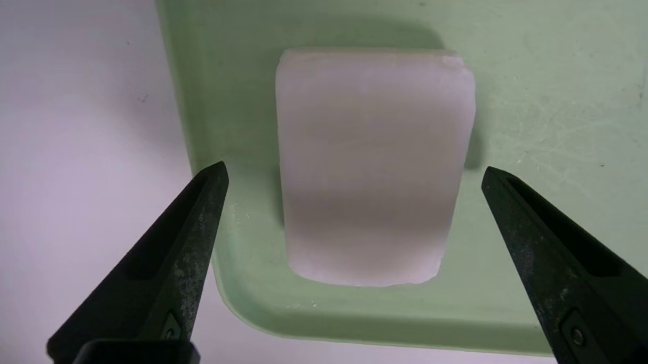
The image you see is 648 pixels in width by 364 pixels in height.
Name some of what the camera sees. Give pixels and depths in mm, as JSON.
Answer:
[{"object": "green tray", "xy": [574, 98], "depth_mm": 120}, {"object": "white block", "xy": [370, 162], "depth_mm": 109}]

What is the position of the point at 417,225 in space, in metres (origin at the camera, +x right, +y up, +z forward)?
(0.032, -0.015, 0.119)

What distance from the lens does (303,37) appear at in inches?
4.68

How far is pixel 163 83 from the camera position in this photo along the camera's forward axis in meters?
0.133

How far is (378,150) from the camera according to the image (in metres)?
0.107

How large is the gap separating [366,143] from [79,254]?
0.169m

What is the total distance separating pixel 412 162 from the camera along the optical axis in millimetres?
108

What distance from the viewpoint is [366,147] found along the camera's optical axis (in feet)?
0.350

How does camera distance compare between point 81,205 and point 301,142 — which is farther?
point 81,205

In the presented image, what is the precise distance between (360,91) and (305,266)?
0.070 metres

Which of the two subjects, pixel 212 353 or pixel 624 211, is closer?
pixel 624 211

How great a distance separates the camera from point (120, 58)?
0.130m

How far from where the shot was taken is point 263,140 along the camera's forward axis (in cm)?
13.8

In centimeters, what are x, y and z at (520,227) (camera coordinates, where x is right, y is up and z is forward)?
(5.7, -1.3, 9.9)

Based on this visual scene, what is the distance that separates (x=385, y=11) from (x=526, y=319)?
0.529 feet

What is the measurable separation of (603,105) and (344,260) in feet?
0.355

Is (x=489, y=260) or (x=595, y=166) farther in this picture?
(x=489, y=260)

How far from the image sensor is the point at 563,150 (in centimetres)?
12.9
